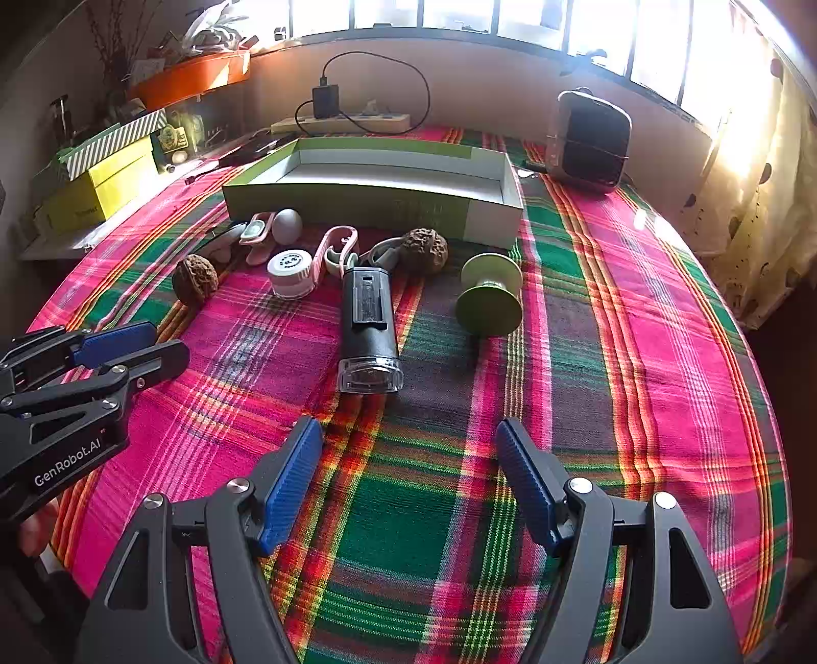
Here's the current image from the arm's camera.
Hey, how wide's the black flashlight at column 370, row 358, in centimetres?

It's about 2.3 cm across.

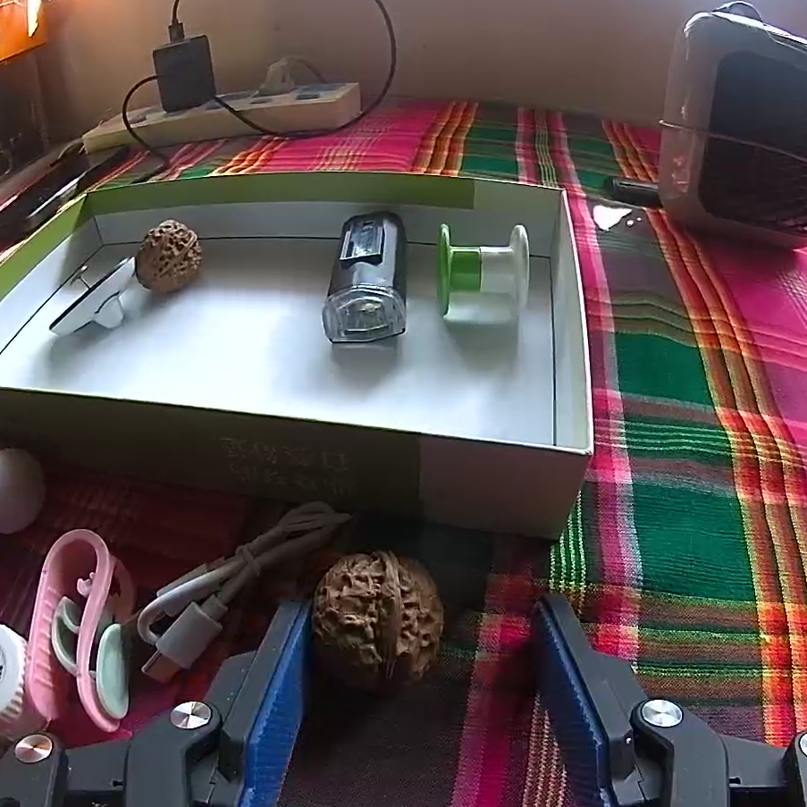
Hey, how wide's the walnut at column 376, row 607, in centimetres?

It's about 2.7 cm across.

